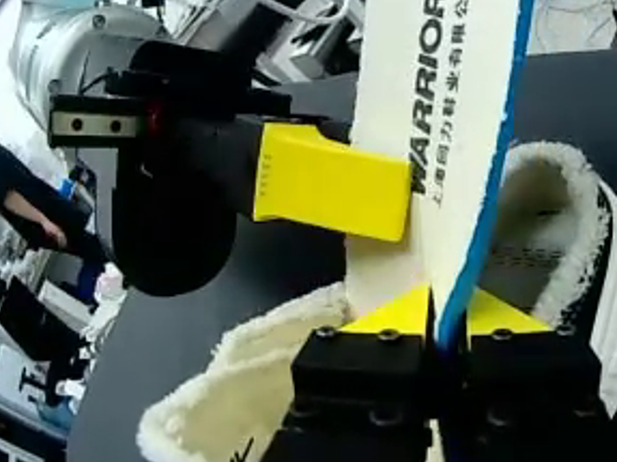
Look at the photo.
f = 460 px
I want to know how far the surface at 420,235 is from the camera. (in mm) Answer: 118mm.
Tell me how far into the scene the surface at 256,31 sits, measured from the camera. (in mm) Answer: 1166mm.
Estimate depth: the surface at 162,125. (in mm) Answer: 155mm.
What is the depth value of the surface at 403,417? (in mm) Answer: 81mm.
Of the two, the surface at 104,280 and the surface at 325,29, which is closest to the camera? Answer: The surface at 104,280.
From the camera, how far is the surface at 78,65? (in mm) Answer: 209mm.
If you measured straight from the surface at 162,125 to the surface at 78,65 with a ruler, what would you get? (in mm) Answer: 100mm.
